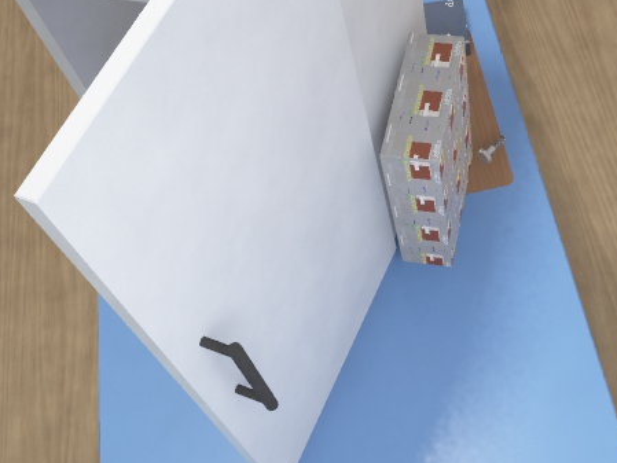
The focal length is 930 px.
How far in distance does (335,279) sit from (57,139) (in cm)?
46.3

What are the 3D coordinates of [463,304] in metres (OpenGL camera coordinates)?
(0.175, -0.082, -1.032)

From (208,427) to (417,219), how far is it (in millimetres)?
320

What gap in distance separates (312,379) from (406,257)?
0.662ft

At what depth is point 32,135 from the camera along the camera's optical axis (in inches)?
86.66

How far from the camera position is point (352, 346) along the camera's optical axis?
3.390 ft

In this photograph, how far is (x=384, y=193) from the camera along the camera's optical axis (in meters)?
1.001

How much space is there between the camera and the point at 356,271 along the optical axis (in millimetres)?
970

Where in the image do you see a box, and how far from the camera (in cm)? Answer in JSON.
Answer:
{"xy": [429, 147], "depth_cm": 88.1}

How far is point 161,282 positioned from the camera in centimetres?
61.0

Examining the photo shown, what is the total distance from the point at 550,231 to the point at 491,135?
0.154m

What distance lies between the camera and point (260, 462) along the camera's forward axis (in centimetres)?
87.4

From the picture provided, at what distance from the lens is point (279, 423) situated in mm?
891

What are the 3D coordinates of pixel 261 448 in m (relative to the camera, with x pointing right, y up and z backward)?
(-0.043, -0.201, -0.867)

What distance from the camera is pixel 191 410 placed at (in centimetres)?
103.4
